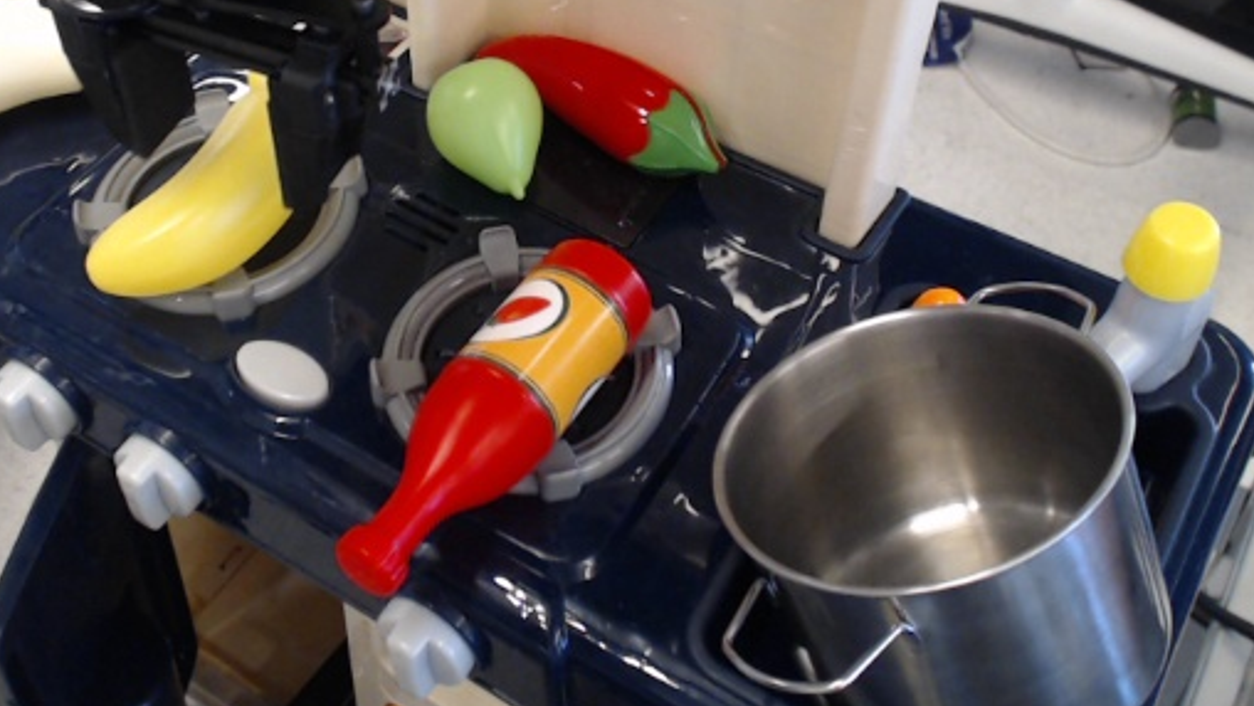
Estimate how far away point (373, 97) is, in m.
0.361
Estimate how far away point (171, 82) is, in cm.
41.2
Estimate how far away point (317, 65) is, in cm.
35.5
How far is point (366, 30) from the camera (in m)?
0.345
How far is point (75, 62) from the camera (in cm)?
38.5
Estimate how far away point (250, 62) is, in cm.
37.1
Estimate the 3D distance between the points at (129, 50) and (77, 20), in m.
0.020
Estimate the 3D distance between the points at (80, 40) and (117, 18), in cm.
1.1
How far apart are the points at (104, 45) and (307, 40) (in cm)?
5.9
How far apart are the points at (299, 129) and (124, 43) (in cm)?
5.8
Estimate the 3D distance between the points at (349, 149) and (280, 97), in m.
0.044
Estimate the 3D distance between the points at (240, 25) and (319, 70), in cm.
3.0
